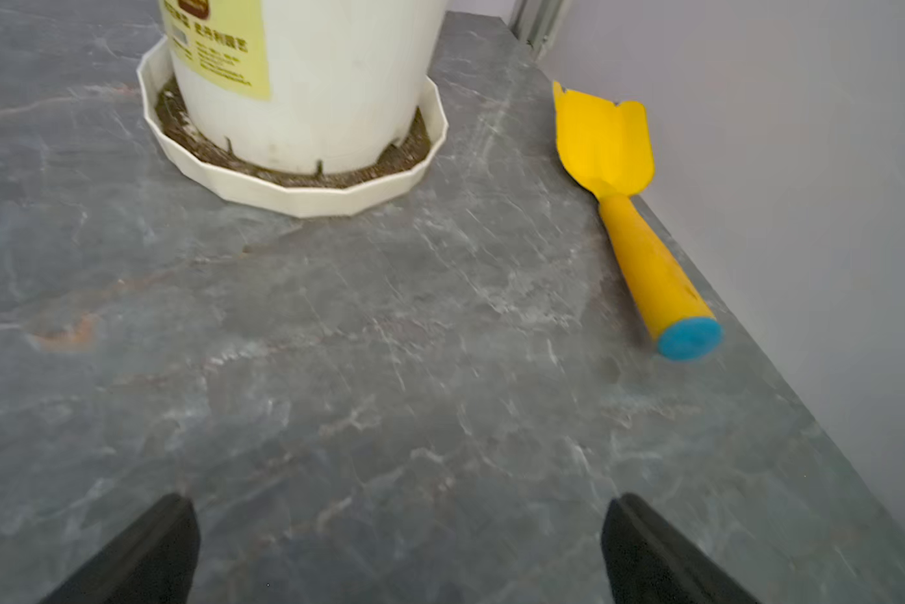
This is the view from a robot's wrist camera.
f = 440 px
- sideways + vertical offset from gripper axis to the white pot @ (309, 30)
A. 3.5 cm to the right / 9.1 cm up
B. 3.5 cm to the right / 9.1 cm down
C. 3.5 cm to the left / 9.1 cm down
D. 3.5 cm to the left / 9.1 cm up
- D.
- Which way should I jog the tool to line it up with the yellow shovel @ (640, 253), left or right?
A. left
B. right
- B.
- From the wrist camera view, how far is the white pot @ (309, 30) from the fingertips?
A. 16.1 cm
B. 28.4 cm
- A.
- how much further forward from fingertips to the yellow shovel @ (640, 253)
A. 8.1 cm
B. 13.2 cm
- B.
